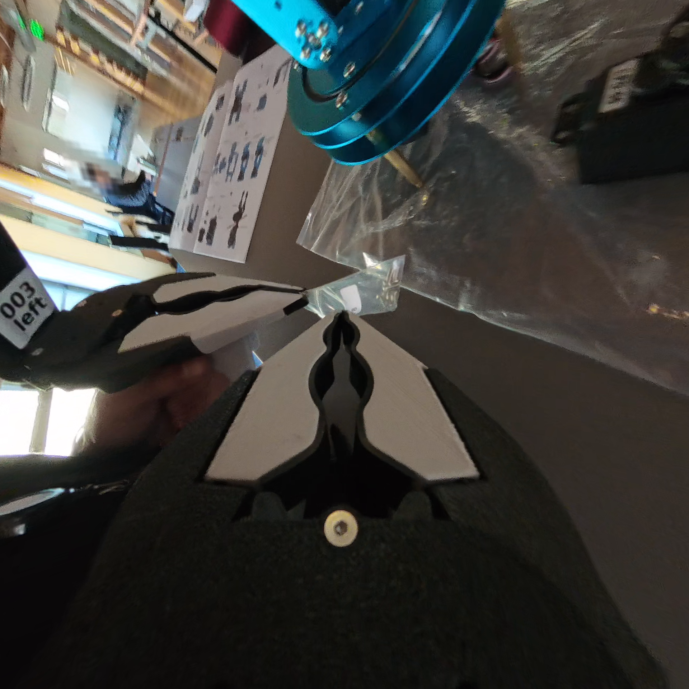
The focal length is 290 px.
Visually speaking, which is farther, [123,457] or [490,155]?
[123,457]

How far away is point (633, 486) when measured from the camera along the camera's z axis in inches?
4.18

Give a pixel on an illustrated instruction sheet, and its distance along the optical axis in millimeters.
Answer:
(227, 168), 438 millimeters

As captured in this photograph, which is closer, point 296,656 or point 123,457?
point 296,656

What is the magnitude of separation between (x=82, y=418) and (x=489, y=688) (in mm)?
2817

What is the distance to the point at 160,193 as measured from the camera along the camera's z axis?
9.466ft

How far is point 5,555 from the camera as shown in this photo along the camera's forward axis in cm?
16.7

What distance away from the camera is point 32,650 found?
0.500ft

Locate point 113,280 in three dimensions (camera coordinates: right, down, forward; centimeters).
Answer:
(-324.8, -90.5, 406.0)

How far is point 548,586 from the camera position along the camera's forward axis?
45mm

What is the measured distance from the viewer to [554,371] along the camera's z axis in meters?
0.127

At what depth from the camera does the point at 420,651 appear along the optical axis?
3.9cm

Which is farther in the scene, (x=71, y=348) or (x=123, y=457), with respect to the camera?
(x=123, y=457)

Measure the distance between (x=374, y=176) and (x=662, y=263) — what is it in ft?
0.582

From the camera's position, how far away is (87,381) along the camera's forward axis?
0.473 feet

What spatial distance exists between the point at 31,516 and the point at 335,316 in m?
0.229

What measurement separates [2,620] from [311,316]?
0.824ft

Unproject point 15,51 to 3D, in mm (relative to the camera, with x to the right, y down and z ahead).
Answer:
(-4960, -4419, 4359)
